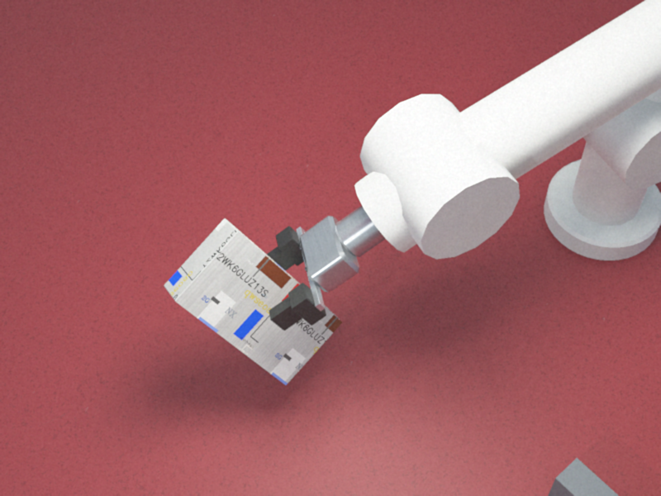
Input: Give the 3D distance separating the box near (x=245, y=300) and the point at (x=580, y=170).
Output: around 45.4 centimeters
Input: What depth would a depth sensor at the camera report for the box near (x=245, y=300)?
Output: around 97.3 centimeters
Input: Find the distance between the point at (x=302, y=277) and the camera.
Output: around 119.0 centimeters
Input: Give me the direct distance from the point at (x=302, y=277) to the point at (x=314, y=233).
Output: around 21.6 centimeters
